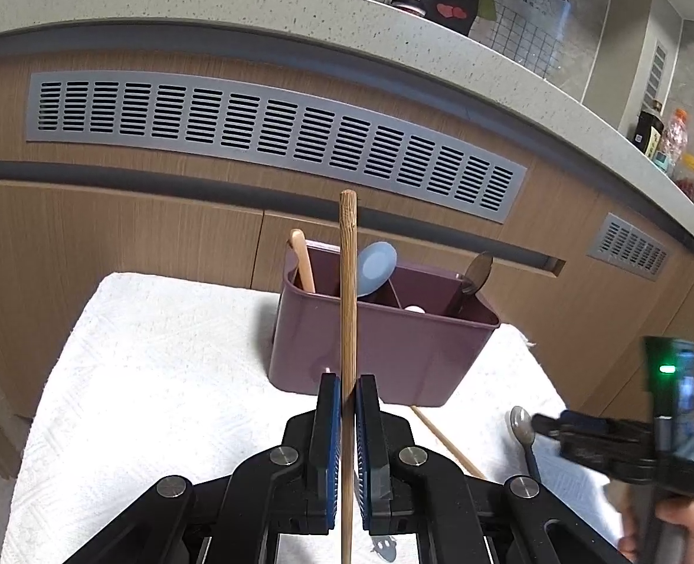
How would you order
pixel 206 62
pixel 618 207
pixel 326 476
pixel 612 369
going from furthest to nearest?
pixel 612 369, pixel 618 207, pixel 206 62, pixel 326 476

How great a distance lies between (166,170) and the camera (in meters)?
0.33

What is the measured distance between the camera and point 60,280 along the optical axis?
363 mm

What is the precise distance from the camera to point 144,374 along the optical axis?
263mm

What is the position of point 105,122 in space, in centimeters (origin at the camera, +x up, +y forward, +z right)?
(16.3, 28.3, -24.4)

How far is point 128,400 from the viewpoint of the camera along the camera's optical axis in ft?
0.78

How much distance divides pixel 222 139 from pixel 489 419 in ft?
1.28

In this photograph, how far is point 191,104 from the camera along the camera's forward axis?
0.30m

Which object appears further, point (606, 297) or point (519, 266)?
point (606, 297)

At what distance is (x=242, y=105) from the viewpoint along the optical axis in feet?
1.01

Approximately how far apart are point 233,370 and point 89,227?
0.802 feet

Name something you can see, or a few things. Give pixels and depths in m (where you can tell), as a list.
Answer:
- white towel [137,390]: 0.247 m
- purple utensil caddy [373,355]: 0.287 m
- wooden chopstick [347,302]

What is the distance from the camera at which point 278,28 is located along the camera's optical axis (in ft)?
0.84

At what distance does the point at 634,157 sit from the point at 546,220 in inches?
6.91

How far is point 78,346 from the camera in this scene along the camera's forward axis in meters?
0.25

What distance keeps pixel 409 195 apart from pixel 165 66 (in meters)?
0.29

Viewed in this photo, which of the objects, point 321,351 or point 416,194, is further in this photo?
point 416,194

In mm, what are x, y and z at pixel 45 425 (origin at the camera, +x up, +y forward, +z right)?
(-105, 184, -223)
